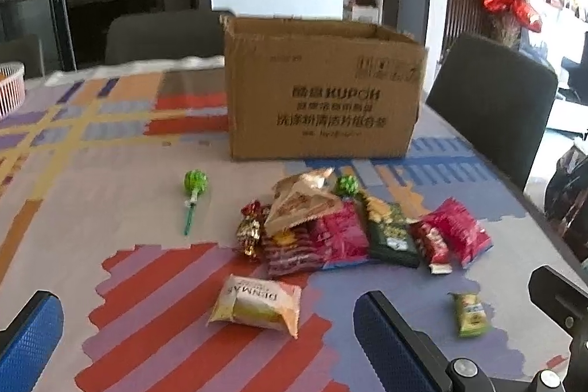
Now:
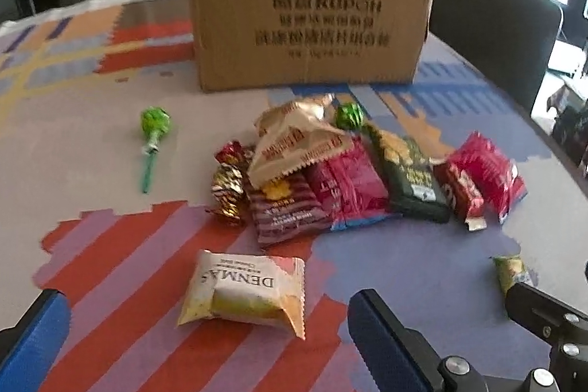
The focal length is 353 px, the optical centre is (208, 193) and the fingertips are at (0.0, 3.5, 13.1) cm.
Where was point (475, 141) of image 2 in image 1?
[448, 205]
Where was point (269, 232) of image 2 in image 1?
[277, 267]
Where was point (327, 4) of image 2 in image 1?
[335, 94]
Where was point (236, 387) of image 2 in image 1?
[245, 371]
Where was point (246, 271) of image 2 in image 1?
[258, 289]
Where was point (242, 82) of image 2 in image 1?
[265, 154]
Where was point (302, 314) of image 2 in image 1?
[296, 323]
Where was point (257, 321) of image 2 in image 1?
[264, 325]
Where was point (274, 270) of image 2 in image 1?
[278, 290]
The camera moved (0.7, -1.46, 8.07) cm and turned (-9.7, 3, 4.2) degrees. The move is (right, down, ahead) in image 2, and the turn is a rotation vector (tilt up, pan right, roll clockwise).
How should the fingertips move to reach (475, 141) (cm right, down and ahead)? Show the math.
Same point in image 1: (448, 205)
Lens distortion: too large to triangulate
Estimated depth ≈ 22.5 cm
Right of the camera ≈ 21.8 cm
Down from the camera ≈ -4.2 cm
From the fingertips = (right, down, depth) − fingertips = (21.8, -4.2, 22.5) − (0.0, 3.5, 13.1) = (21.8, -7.7, 9.4) cm
Would closing now pinch that exact spot? no
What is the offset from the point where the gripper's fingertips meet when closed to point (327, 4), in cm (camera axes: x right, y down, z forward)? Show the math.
Same point in image 1: (335, 94)
Lens distortion: too large to triangulate
Estimated depth ≈ 26.2 cm
Right of the camera ≈ 10.3 cm
Down from the camera ≈ -16.3 cm
From the fingertips = (right, down, depth) − fingertips = (10.3, -16.3, 26.2) − (0.0, 3.5, 13.1) = (10.3, -19.8, 13.1) cm
Would closing now pinch that exact spot? no
